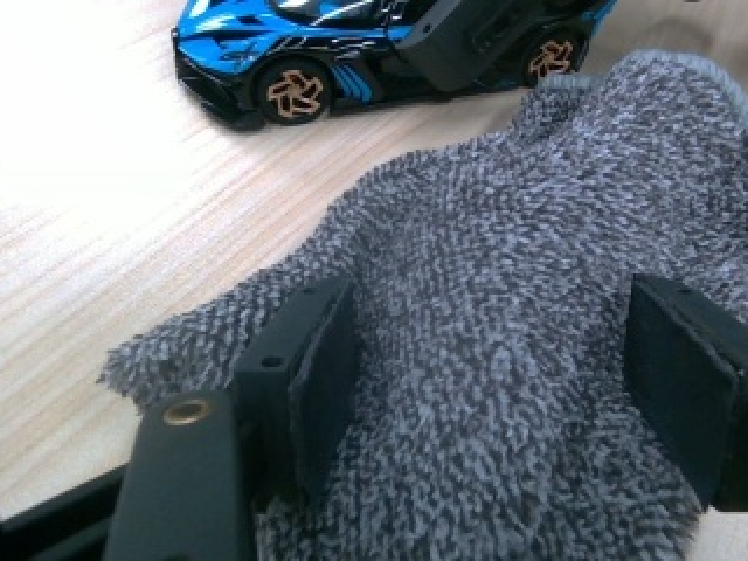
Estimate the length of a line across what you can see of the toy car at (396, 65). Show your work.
Real size: about 13.6 cm
Opposite edges: (176, 65), (578, 65)
Size in the image = 578 - 176 = 402 px
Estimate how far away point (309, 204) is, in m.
0.144
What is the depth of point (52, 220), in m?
0.131
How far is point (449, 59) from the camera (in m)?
0.155
